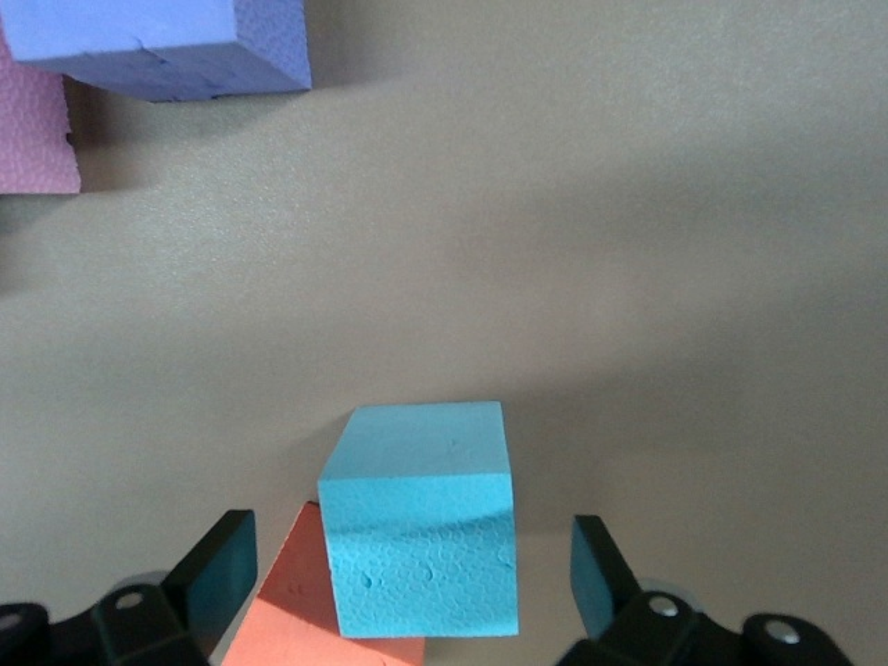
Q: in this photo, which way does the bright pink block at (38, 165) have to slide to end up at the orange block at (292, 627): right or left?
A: right
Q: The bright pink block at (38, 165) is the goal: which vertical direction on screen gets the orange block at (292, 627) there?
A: up
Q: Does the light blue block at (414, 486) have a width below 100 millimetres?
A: yep
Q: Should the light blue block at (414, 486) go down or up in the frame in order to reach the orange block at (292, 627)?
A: down
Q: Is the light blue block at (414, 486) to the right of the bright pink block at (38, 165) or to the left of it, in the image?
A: right
